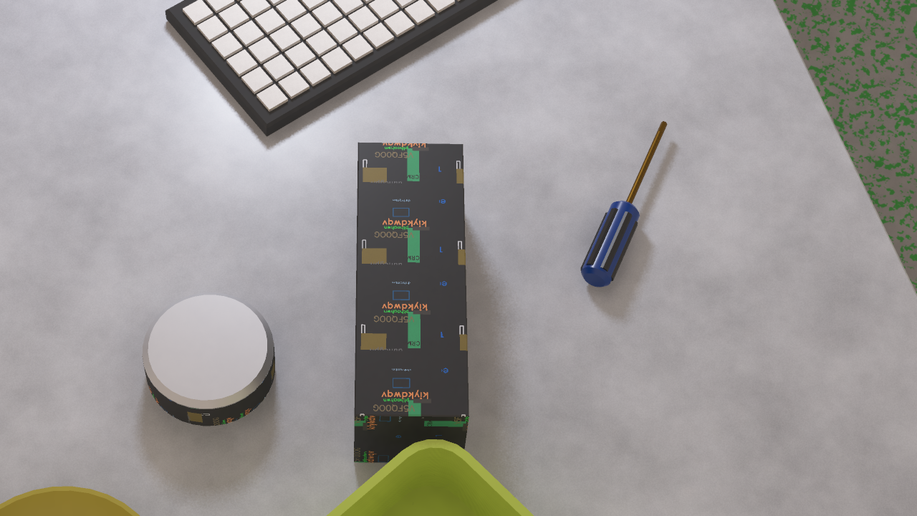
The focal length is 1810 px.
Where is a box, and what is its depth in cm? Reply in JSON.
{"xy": [410, 299], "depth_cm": 115.7}
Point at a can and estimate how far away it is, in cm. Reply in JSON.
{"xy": [209, 359], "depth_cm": 116.9}
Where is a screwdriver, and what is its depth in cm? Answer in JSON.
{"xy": [616, 231], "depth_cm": 124.9}
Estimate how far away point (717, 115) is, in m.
1.33
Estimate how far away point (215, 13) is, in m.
1.34
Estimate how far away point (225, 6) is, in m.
1.34
